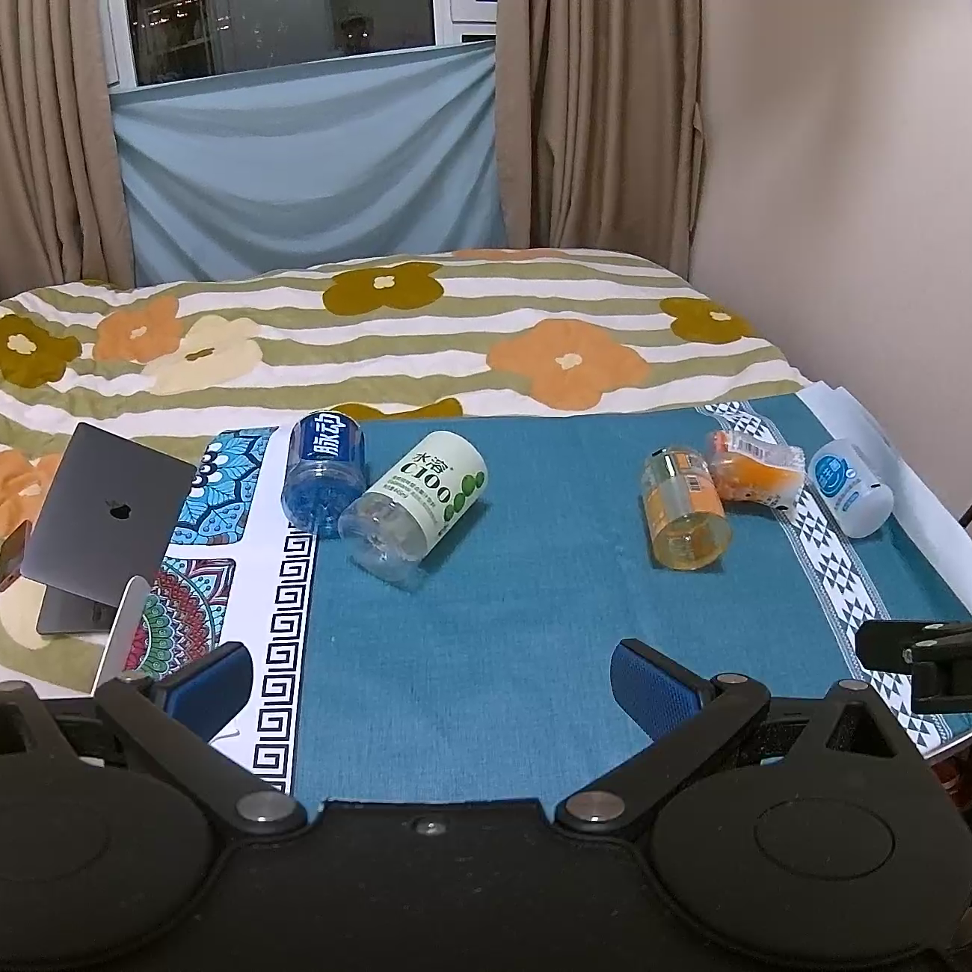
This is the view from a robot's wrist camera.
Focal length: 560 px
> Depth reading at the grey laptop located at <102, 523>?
63.0 cm
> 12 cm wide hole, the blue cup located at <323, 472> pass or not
yes
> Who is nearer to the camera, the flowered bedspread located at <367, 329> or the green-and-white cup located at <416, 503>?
the green-and-white cup
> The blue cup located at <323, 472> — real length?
10.0 cm
